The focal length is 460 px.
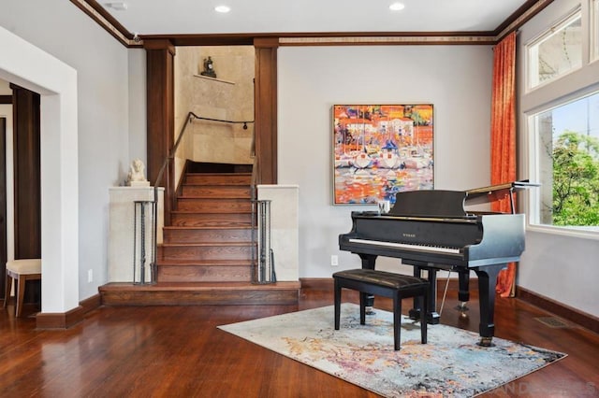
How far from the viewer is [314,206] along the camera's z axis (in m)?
5.49

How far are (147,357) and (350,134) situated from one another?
336 centimetres

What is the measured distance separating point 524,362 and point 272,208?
283cm

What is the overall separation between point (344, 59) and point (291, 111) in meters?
0.88

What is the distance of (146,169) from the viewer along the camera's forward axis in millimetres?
5531

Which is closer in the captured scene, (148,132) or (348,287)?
(348,287)

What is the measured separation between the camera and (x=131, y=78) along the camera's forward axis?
5.51 meters

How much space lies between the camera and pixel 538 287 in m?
4.56

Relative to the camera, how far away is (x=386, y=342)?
3.38 m

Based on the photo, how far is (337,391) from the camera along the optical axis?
2541 mm

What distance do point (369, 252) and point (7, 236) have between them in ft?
12.7

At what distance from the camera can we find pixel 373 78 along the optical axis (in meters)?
5.48

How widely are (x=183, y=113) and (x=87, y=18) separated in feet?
8.16

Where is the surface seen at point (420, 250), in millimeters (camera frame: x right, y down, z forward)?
(910, 390, 3480)

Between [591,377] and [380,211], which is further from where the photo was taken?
[380,211]

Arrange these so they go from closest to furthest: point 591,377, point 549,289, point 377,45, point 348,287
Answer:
point 591,377 → point 348,287 → point 549,289 → point 377,45

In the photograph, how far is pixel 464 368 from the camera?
2859 millimetres

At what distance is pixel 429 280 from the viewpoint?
12.4 ft

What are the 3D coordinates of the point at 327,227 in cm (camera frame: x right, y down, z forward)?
(33, 34, 550)

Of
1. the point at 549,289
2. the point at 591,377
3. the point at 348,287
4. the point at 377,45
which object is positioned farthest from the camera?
the point at 377,45

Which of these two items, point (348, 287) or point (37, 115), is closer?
point (348, 287)

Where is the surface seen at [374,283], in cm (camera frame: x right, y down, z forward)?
(55, 61, 336)

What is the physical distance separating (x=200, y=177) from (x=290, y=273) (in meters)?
2.46
